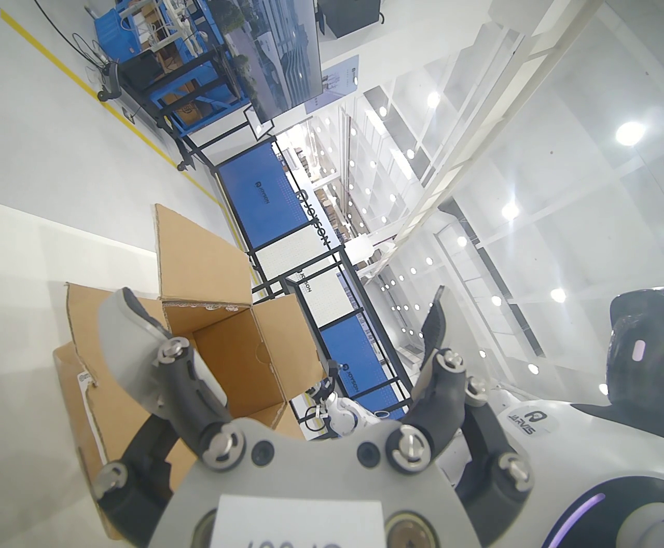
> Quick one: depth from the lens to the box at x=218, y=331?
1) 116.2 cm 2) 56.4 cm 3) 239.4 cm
2) 56.4 cm
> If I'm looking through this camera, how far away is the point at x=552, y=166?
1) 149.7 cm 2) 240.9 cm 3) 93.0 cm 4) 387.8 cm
4) 387.8 cm
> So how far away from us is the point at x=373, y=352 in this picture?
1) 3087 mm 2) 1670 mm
1) 3087 mm
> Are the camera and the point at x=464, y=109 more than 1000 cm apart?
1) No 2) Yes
1) No
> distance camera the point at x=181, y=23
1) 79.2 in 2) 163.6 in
1) 79.2 in
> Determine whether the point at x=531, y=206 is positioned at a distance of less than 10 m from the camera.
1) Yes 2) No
1) Yes
